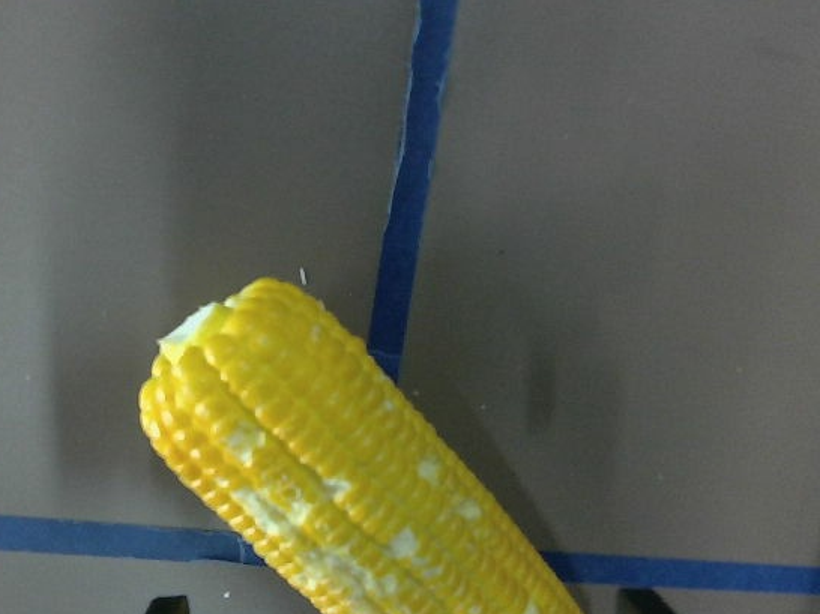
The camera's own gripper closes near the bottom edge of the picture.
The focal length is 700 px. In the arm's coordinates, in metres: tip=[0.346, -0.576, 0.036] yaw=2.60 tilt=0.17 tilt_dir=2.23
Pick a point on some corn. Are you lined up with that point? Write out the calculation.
Corn: at (268, 407)
Where the gripper would land: (397, 608)
Offset right in the picture ~ -0.028 m
Offset up in the picture ~ 0.052 m
Picture right, in the arm's axes = (cos(yaw), sin(yaw)) = (cos(2.60), sin(2.60)) = (-0.857, 0.516)
Picture up, in the arm's axes = (-sin(yaw), cos(yaw)) = (-0.516, -0.857)
Move = offset right * picture right + offset up * picture up = -0.028 * (-0.857, 0.516) + 0.052 * (-0.516, -0.857) = (-0.003, -0.059) m
Goal = tip + move = (0.346, -0.576) + (-0.003, -0.059) = (0.343, -0.635) m
Length of the move = sqrt((-0.003)**2 + (-0.059)**2) = 0.059 m
Lined up (within 0.02 m)? 0.059 >= 0.02, so no
